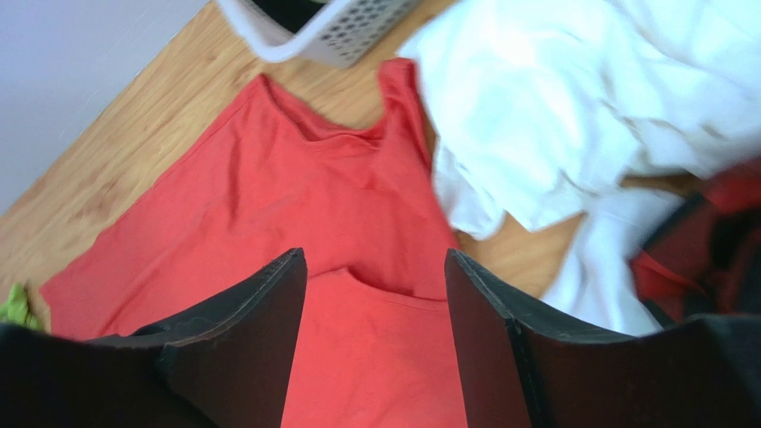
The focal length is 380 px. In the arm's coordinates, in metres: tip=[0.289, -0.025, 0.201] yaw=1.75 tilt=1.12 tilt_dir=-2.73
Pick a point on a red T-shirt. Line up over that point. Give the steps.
Red T-shirt: pixel (283, 182)
Spot straight below the gripper: (478, 271)
Error right in the picture ≈ -0.204 m
Error up in the picture ≈ 0.102 m
Picture right, in the arm's axes = (cos(yaw), sin(yaw)) = (cos(1.75), sin(1.75)) = (-0.178, 0.984)
Picture up, in the arm's axes = (-sin(yaw), cos(yaw)) = (-0.984, -0.178)
Move = error right * picture right + error up * picture up = -0.204 * (-0.178, 0.984) + 0.102 * (-0.984, -0.178) = (-0.064, -0.219) m
Goal = tip + move = (0.289, -0.025) + (-0.064, -0.219) = (0.225, -0.244) m
Distance to move = sqrt((-0.064)^2 + (-0.219)^2) = 0.228 m
Lined up before the move (within 0.02 m)? 0.228 >= 0.02, so no
